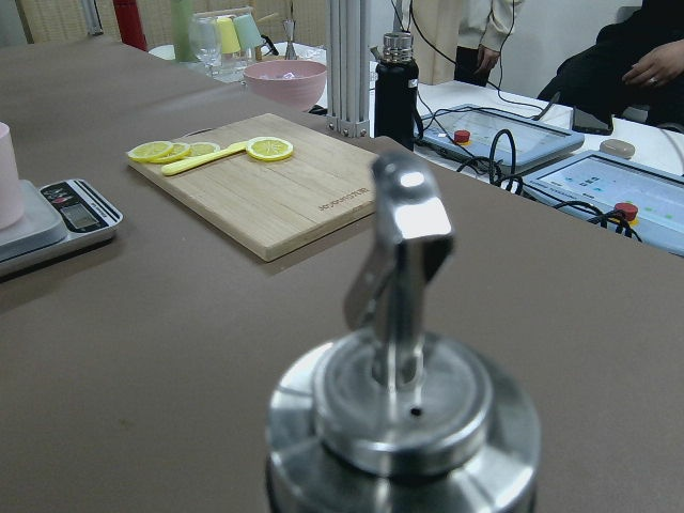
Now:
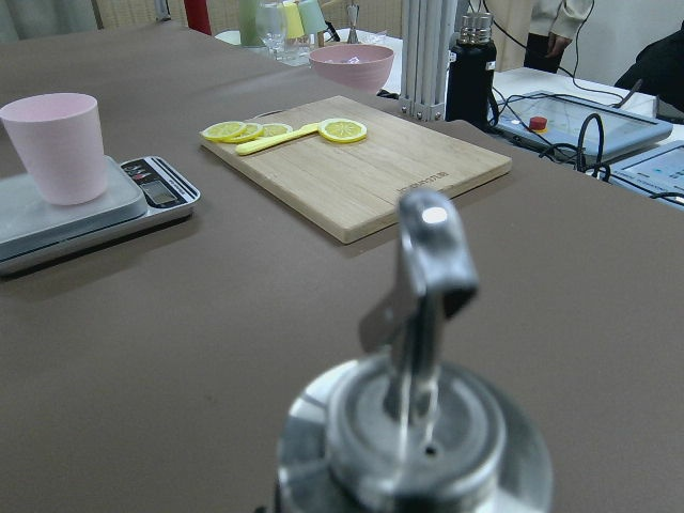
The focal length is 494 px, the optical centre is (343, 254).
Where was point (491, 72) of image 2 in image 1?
[414, 88]
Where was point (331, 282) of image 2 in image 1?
[251, 300]
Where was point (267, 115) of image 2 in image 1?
[196, 134]
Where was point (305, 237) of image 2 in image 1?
[228, 256]
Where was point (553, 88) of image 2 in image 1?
[478, 101]
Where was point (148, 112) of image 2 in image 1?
[74, 132]
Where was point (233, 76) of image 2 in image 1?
[165, 93]
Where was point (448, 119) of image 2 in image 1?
[375, 135]
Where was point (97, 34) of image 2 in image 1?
[26, 49]
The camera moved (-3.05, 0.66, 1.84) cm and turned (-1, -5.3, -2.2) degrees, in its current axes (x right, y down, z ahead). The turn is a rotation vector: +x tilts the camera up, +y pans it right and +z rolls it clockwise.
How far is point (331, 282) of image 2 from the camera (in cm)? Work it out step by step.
Same point in image 1: (251, 300)
Lens distortion: small
Without the rotation = (251, 300) rotated by (1, 5.3, 2.2) degrees = (296, 288)
Parallax in x = 296 − 331 = -35 px
Pixels from centre = 296 − 343 = -47 px
Depth = (focal length × move right − pixels from centre × move ahead) ÷ parallax = (494 × (-3.05) − (-47) × 1.84) ÷ (-35) = (-1506.7 − (-86.48)) ÷ (-35) = -1420.22 ÷ (-35) = 40.6 cm
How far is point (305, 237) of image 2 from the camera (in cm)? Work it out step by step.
Same point in image 1: (228, 256)
Lens distortion: small
Without the rotation = (228, 256) rotated by (1, 5.3, 2.2) degrees = (275, 244)
Parallax in x = 275 − 305 = -30 px
Pixels from centre = 275 − 343 = -68 px
Depth = (focal length × move right − pixels from centre × move ahead) ÷ parallax = (494 × (-3.05) − (-68) × 1.84) ÷ (-30) = (-1506.7 − (-125.12)) ÷ (-30) = -1381.58 ÷ (-30) = 46.1 cm
